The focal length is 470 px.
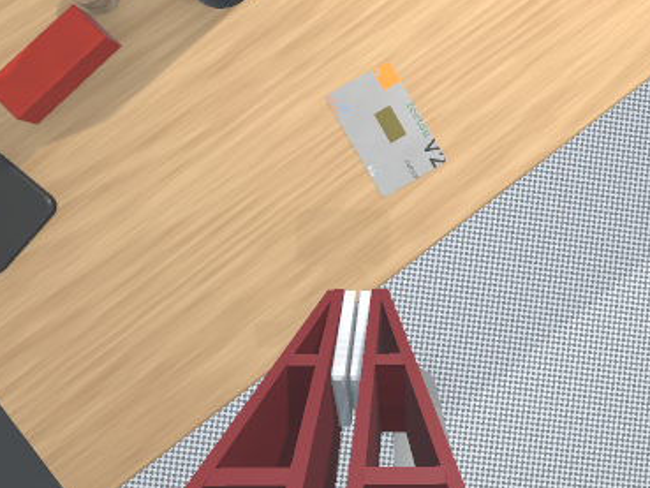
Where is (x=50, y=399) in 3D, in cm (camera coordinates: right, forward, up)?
(-18.3, 38.4, -10.4)

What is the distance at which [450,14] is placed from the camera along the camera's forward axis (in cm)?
32.0

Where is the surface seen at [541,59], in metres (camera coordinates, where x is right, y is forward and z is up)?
(0.161, 0.312, 0.137)

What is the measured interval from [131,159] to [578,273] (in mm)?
905

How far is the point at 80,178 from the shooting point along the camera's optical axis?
1.214 ft

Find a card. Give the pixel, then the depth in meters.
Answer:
(386, 129), 0.333 meters

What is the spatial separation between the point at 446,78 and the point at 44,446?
38.3cm

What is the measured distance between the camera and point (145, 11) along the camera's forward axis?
355 mm

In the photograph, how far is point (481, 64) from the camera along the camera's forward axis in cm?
31.9

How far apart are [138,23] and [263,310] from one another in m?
0.227

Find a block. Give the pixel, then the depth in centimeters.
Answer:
(51, 66), 34.5 centimeters

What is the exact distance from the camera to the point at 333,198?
34.4 centimetres

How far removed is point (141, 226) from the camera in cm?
36.6

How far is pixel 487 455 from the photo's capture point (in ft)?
3.285

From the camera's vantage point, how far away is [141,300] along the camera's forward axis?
370 millimetres
